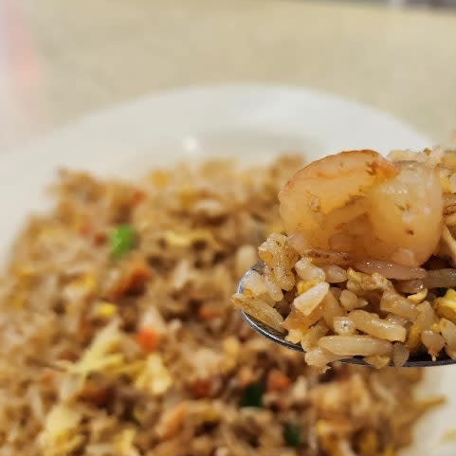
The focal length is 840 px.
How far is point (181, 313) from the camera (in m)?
0.225
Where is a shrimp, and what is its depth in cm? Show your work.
Pixel: (366, 207)
Edges: (279, 195), (440, 218)
Size in pixels = √((440 − 279)² + (218 − 195)²) = 163 px
Actual size ≈ 2.9 cm
Distance from the camera = focal length × actual size ÷ size in pixels = 840 × 2.9 ÷ 163 = 14.9 cm
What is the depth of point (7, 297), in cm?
23.0
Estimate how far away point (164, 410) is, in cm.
20.3
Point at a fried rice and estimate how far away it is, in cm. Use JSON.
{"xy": [430, 254], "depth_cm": 15.6}
